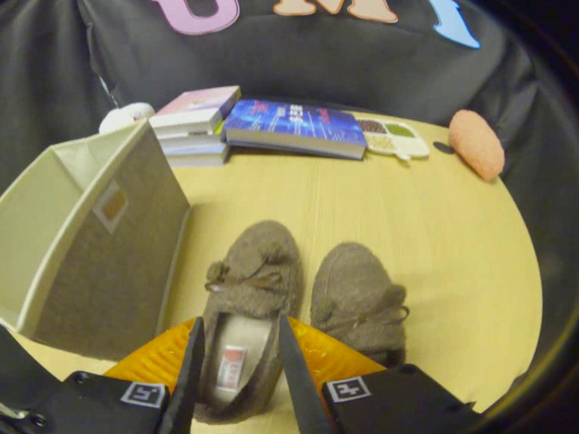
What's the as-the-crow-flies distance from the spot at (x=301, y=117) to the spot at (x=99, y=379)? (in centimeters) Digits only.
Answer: 52.5
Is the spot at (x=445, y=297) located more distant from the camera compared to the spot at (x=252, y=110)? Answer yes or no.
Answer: no
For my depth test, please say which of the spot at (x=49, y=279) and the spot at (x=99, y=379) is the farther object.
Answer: spot at (x=49, y=279)
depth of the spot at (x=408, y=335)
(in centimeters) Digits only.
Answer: 22.5
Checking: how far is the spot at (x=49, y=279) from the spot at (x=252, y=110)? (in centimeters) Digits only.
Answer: 49.1
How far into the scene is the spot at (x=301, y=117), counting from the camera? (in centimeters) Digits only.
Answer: 46.9
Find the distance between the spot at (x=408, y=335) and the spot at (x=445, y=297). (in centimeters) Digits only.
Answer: 7.7
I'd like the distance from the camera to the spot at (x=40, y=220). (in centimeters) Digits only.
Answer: 20.3
